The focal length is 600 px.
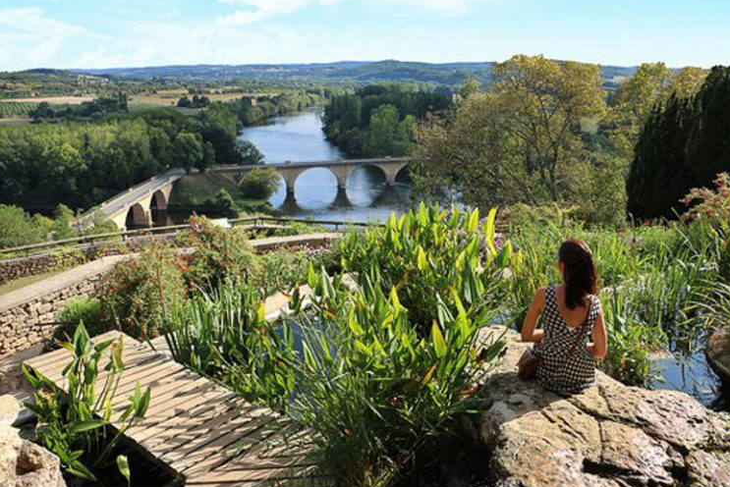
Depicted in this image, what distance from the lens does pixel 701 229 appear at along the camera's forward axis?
5192 mm

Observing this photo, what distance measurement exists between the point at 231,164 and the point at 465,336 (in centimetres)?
6484

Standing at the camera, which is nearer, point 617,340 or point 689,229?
point 617,340

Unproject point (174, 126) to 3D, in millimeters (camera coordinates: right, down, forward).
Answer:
(-22297, -13733, 69867)

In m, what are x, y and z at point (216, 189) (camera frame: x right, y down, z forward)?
(-14.27, -5.15, 57.49)

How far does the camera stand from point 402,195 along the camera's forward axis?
2031 inches

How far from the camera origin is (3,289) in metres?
12.9

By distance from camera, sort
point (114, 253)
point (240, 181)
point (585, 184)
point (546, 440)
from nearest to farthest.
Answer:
point (546, 440) → point (114, 253) → point (585, 184) → point (240, 181)

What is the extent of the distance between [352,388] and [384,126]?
68151 millimetres

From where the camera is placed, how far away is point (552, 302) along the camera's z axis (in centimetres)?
298

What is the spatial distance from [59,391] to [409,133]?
64.7 meters

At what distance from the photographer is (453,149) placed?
60.8 feet

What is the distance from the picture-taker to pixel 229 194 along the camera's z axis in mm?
53035

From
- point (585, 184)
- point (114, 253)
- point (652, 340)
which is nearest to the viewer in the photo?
point (652, 340)

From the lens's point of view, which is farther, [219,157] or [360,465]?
[219,157]

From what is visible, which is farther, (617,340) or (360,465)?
(617,340)

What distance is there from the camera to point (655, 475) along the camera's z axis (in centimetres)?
234

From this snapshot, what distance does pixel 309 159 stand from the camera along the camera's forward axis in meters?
70.9

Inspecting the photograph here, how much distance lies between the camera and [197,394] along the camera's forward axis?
12.2 feet

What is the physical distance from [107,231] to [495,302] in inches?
1101

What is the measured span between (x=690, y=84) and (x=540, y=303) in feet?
65.6

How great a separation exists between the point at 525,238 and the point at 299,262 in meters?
3.40

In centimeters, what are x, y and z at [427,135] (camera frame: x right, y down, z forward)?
(195, -334, 1859)
